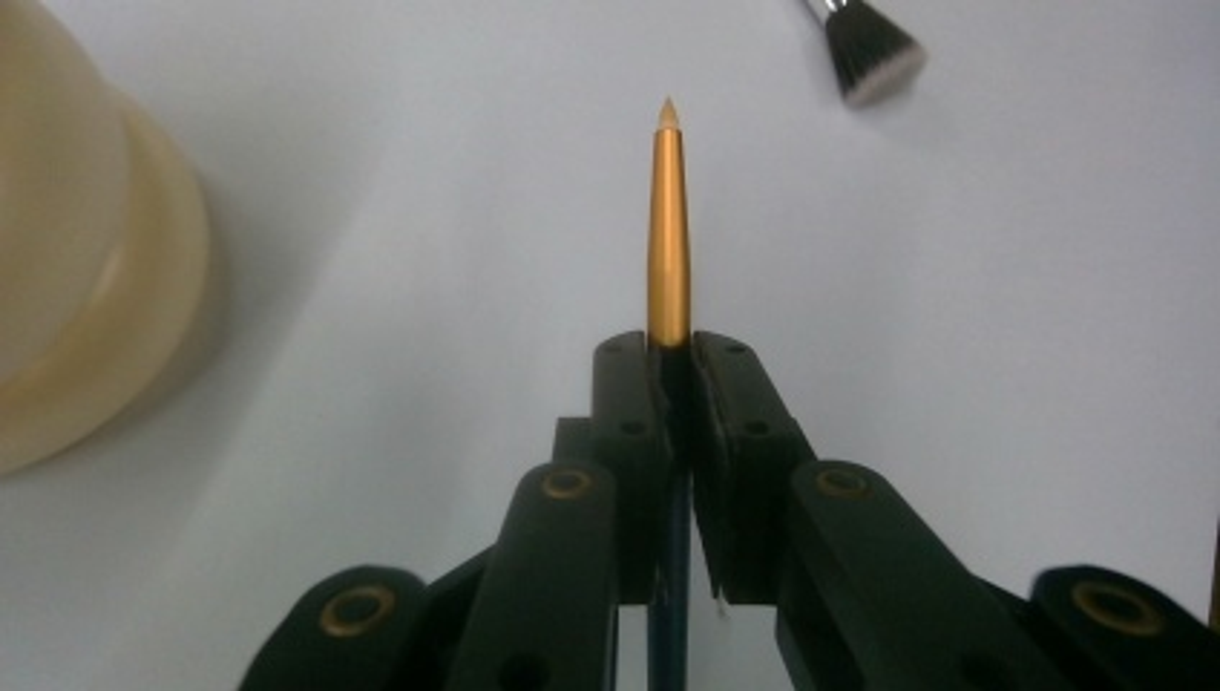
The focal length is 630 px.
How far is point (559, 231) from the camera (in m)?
0.176
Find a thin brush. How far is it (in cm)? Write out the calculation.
Pixel: (879, 56)
Endpoints: (831, 55), (902, 30)
Span in pixels = √((902 - 831)² + (55 - 30)²) = 75 px
Real span ≈ 2.2 cm
Depth = focal length × real span / span in pixels = 630 × 2.2 / 75 = 18.5 cm
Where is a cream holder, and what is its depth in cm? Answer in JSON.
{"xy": [105, 220], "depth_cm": 12.1}
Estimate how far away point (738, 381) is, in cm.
8.8
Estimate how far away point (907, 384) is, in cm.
17.8
